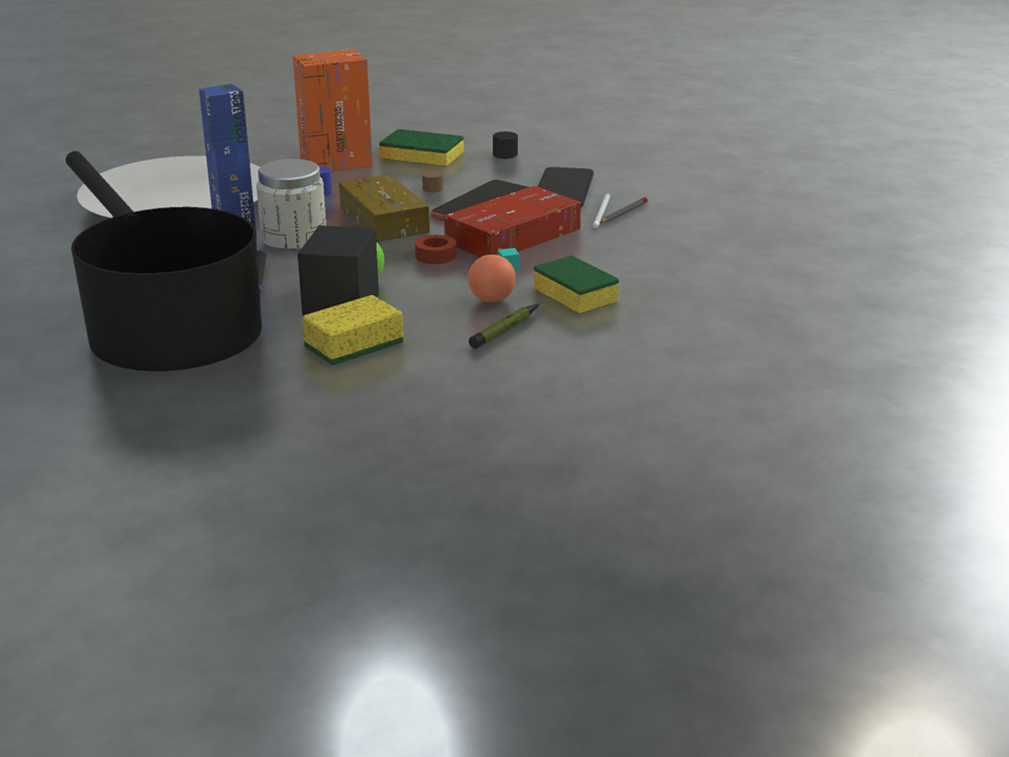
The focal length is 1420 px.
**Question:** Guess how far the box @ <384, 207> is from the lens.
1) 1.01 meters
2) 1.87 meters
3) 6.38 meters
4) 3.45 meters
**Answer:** 2

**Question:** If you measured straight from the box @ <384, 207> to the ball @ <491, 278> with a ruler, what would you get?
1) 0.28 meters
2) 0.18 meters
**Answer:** 1

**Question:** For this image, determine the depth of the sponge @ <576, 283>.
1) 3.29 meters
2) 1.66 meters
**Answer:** 2

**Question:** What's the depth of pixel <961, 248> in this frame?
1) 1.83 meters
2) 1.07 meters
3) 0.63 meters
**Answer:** 1

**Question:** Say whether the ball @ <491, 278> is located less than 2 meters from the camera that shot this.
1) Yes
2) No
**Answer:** 1

